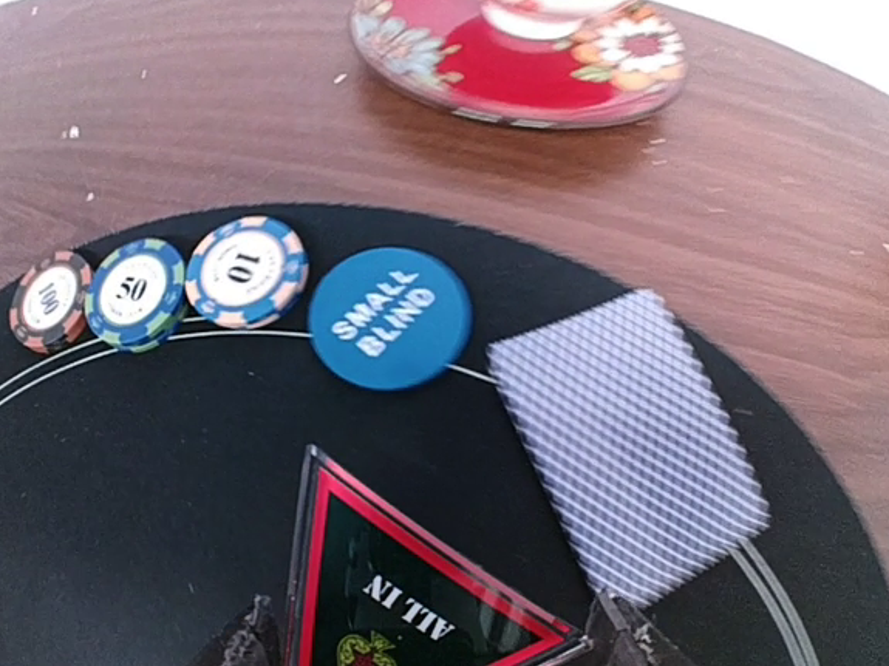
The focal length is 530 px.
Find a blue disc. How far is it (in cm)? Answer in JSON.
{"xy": [391, 311], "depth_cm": 16.1}
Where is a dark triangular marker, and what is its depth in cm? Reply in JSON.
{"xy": [405, 632], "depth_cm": 8.9}
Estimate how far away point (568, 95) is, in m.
0.199
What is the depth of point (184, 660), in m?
0.122
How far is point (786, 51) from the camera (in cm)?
24.7
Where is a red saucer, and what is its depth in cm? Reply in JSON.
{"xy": [425, 37], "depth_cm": 21.7}
